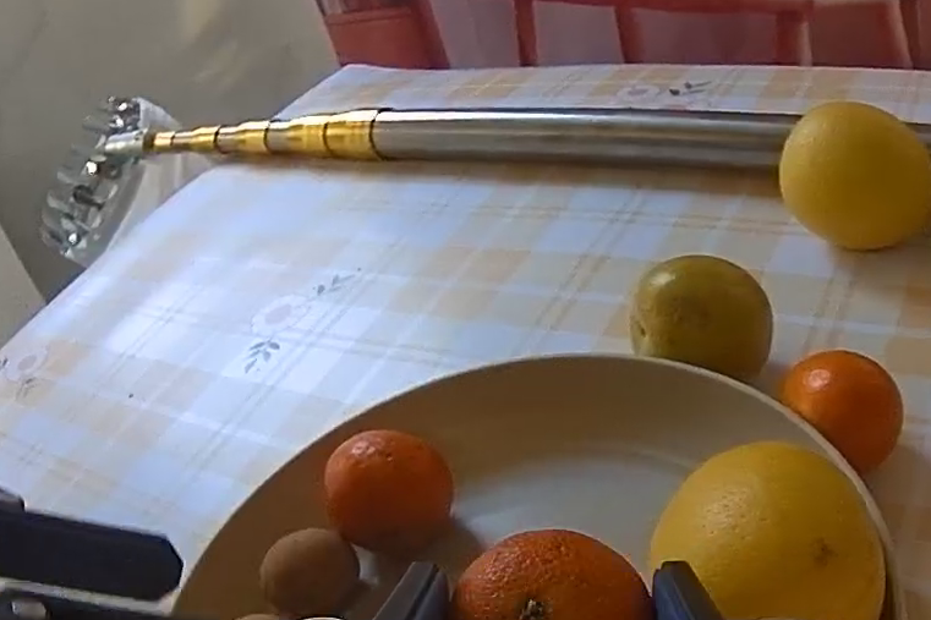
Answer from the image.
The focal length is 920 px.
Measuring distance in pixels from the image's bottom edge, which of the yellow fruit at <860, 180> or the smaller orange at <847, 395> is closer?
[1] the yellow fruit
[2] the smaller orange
2
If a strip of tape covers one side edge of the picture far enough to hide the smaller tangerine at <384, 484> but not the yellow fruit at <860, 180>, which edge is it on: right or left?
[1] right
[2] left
2
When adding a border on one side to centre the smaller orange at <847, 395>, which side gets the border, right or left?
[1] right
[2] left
1
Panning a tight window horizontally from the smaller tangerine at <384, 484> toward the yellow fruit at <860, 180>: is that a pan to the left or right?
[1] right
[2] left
1
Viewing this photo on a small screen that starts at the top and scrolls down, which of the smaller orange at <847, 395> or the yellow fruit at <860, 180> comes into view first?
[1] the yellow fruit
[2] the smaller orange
1
